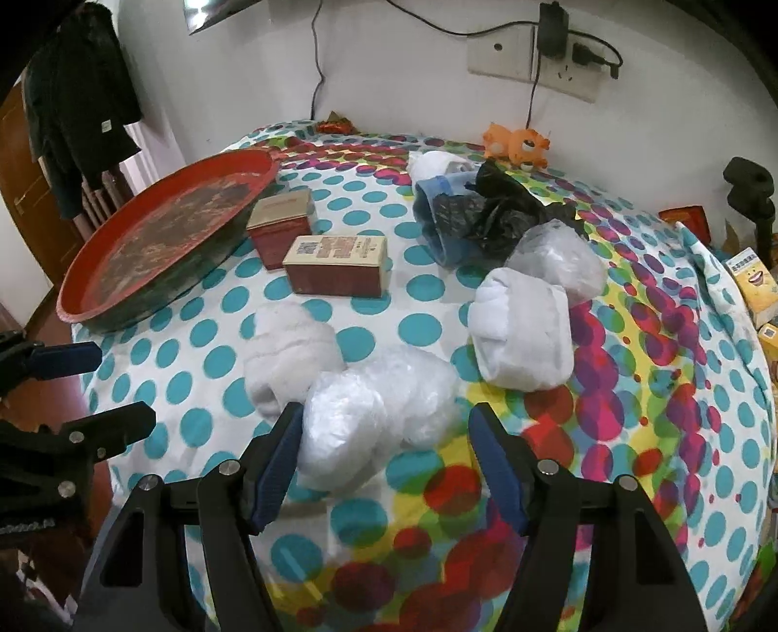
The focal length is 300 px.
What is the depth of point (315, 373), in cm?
12.6
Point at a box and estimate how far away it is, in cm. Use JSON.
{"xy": [322, 264], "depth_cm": 17.1}
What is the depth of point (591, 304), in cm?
17.6
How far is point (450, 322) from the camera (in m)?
0.174
